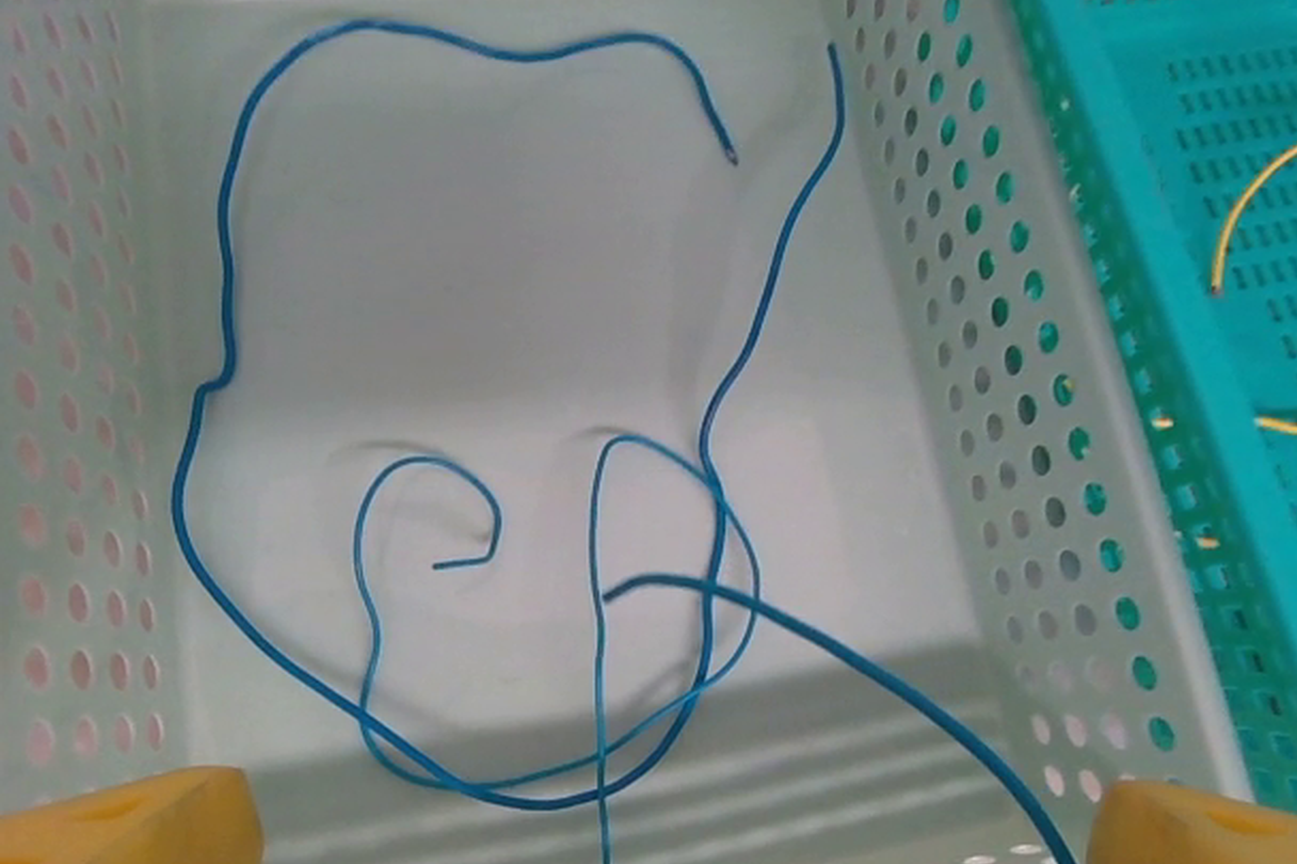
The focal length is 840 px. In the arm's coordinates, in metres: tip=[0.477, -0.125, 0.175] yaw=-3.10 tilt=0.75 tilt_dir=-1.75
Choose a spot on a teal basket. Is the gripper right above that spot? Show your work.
Teal basket: at (1174, 92)
Spot straight below the gripper: (567, 770)
Error right in the image ≈ 0.228 m
Error up in the image ≈ 0.255 m
Image right, in the arm's axes = (cos(yaw), sin(yaw)) = (cos(-3.10), sin(-3.10)) = (-0.999, -0.042)
Image up, in the arm's axes = (-sin(yaw), cos(yaw)) = (0.042, -0.999)
Move = error right * image right + error up * image up = 0.228 * (-0.999, -0.042) + 0.255 * (0.042, -0.999) = (-0.217, -0.264) m
Goal = tip + move = (0.477, -0.125) + (-0.217, -0.264) = (0.260, -0.389) m
Length of the move = sqrt((-0.217)^2 + (-0.264)^2) = 0.342 m
Lined up (within 0.02 m)? 0.342 >= 0.02, so no
